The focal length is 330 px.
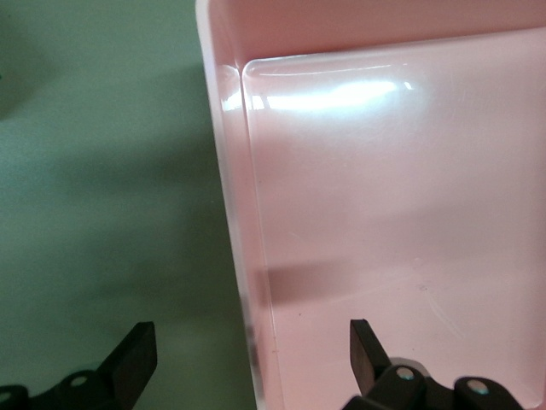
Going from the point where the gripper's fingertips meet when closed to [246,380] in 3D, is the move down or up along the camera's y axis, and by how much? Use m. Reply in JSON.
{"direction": "down", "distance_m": 0.075}

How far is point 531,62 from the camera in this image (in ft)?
0.694

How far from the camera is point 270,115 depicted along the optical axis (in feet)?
0.683

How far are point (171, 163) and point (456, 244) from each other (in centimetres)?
20.7

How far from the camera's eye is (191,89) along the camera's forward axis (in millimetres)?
203

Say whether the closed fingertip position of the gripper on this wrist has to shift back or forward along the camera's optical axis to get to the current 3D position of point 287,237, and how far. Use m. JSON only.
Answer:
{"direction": "forward", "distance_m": 0.064}

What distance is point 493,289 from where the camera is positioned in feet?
0.814

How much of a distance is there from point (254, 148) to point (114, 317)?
0.156 metres

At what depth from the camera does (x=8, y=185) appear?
20.9cm

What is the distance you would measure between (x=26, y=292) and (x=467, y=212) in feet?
1.026

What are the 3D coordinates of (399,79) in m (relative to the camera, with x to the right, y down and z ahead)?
(0.079, -0.080, 0.208)

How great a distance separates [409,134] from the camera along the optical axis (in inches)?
8.54

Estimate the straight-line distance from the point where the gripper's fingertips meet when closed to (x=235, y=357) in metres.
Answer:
0.102

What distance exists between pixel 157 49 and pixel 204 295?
0.163 meters

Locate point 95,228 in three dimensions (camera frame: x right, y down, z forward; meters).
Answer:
(-0.120, 0.015, 0.219)

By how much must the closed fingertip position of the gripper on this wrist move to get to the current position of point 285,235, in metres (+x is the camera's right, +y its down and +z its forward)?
(0.018, -0.040, 0.064)

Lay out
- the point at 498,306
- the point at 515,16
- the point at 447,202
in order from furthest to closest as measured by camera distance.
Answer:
the point at 498,306, the point at 447,202, the point at 515,16

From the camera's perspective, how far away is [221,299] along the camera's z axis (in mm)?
236

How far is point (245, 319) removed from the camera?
134 mm

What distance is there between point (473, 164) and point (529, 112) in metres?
0.049

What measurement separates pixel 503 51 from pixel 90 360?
35.4cm

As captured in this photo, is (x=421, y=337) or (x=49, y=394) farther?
(x=421, y=337)

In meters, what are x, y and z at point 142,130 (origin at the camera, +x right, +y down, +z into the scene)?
(-0.084, -0.048, 0.207)

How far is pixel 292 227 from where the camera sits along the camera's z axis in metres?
0.226

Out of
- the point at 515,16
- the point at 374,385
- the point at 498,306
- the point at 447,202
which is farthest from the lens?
the point at 498,306

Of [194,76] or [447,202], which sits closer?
[194,76]

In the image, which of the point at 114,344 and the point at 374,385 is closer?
the point at 374,385
